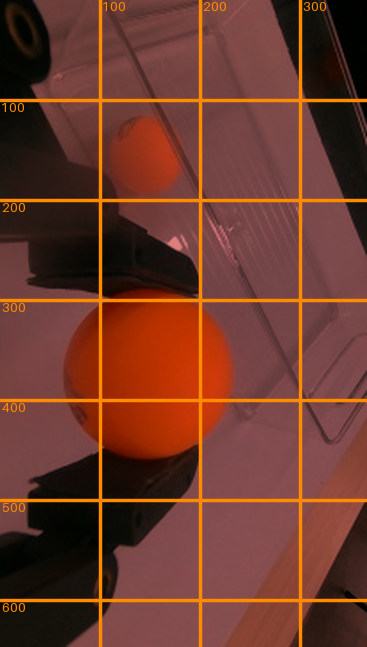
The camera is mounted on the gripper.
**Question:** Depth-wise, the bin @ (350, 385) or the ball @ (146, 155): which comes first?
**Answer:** That would be the ball.

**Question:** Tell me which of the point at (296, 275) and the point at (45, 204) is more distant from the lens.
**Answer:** The point at (296, 275) is deeper.

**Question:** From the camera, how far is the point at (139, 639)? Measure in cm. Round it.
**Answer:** Looks like 23 cm.

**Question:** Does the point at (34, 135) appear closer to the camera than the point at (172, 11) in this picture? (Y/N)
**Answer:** Y.

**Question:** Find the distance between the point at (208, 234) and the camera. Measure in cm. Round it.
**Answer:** I'd say 19 cm.

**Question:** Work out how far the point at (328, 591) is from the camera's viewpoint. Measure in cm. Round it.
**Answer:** I'd estimate 136 cm.

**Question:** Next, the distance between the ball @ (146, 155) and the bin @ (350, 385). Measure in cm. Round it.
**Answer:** 20 cm or so.

